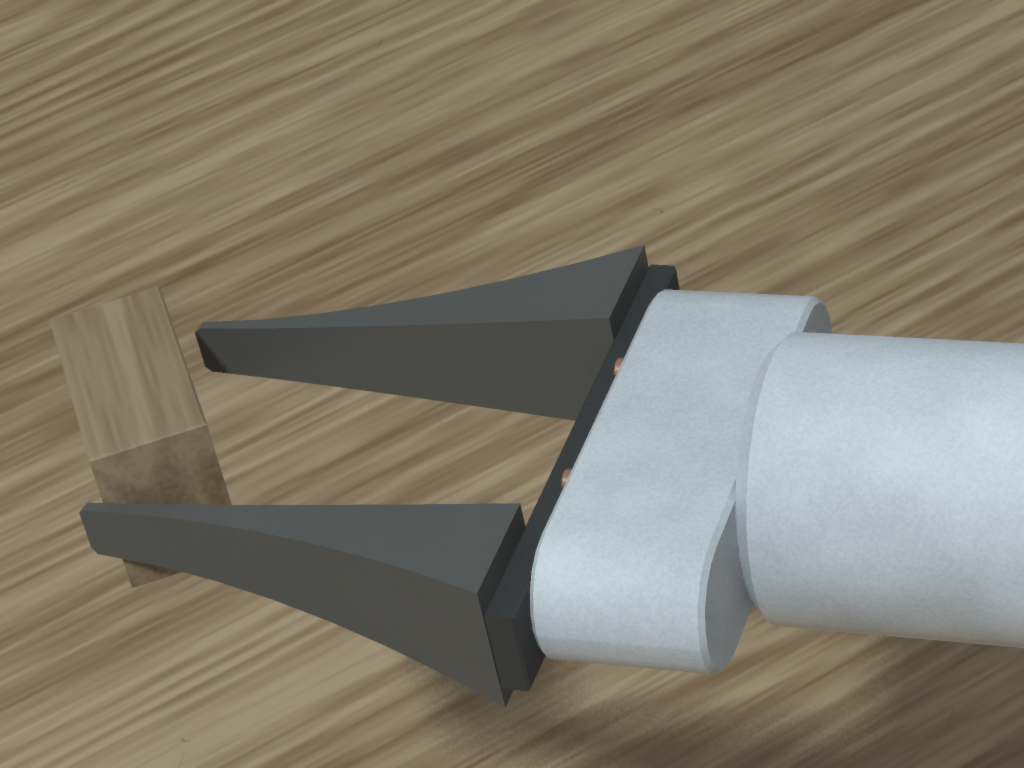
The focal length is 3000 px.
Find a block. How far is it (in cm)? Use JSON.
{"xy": [138, 409], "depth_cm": 59.3}
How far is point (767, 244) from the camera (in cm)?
92.6
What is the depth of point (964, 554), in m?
0.53
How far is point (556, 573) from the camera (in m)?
0.54
